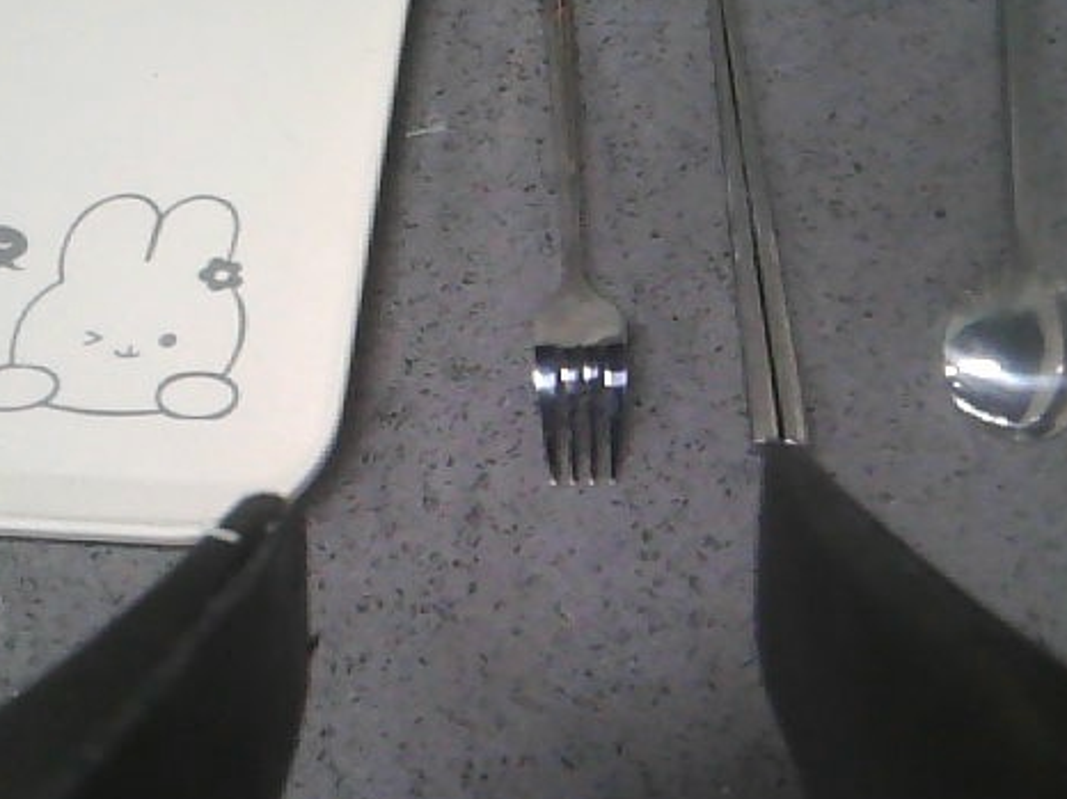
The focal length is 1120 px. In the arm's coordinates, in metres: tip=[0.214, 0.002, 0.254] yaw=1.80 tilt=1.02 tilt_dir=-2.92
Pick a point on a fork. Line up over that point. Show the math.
Fork: at (578, 323)
Going straight down, the gripper lands: below the picture
Gap right in the picture ≈ 0.011 m
Gap up in the picture ≈ 0.123 m
Picture right, in the arm's axes = (cos(yaw), sin(yaw)) = (cos(1.80), sin(1.80)) = (-0.227, 0.974)
Picture up, in the arm's axes = (-sin(yaw), cos(yaw)) = (-0.974, -0.227)
Move = gap right × picture right + gap up × picture up = 0.011 × (-0.227, 0.974) + 0.123 × (-0.974, -0.227) = (-0.122, -0.017) m
New position = tip + move = (0.214, 0.002) + (-0.122, -0.017) = (0.092, -0.015) m
Length of the move = √((-0.122)² + (-0.017)²) = 0.123 m
Already lined up (within 0.02 m)? 0.123 ≥ 0.02, so no
